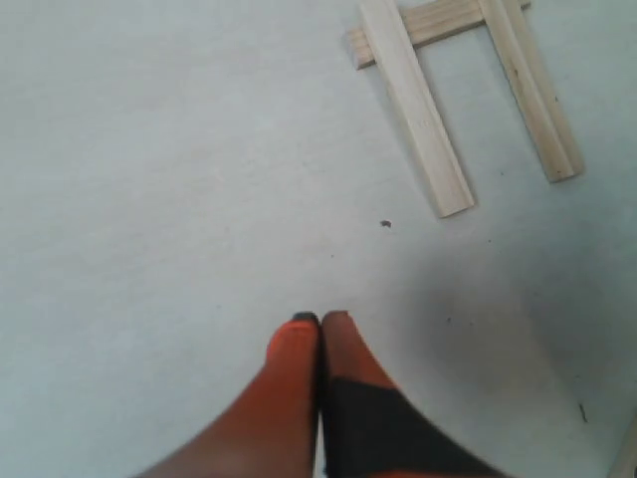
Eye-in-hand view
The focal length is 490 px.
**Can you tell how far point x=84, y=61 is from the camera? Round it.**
About 21cm

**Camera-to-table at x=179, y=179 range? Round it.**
About 21cm

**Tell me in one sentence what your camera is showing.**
My red and dark gripper fingers are above a pale, smooth surface, with some light wooden strips lying near the top right.

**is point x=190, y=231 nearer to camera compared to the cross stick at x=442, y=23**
Yes

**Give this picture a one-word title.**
Woodwork

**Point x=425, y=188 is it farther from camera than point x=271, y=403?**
Yes

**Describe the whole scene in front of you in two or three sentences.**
I'm looking down at a pale grey surface with a few small dark specks on it. Towards the top right, two light wooden strips lie roughly side by side, with another piece running crosswise beneath them. My red and dark gripper fingers reach in from the bottom, and they look blurry.

